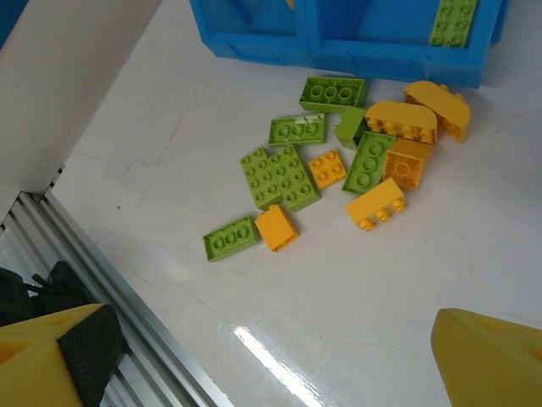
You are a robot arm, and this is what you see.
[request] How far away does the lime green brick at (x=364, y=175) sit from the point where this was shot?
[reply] About 31.5 cm
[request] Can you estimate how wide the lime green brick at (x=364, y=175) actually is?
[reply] About 3.0 cm
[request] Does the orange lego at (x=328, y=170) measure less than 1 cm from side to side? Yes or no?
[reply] No
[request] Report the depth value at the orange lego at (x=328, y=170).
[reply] About 33.7 cm
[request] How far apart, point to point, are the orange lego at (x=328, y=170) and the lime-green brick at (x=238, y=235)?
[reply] About 11.9 cm
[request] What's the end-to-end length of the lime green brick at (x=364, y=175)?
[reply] About 6.2 cm
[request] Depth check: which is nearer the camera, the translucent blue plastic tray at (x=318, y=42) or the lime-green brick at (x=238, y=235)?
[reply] The translucent blue plastic tray
